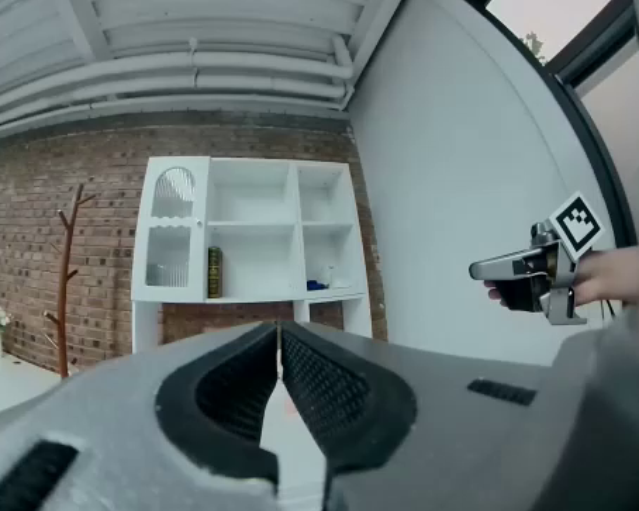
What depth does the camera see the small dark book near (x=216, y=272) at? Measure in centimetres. 85.4
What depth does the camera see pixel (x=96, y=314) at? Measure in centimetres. 78.0
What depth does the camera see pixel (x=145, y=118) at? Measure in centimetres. 98.2
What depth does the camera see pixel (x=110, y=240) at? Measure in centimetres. 85.1
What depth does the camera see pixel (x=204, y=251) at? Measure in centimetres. 76.6
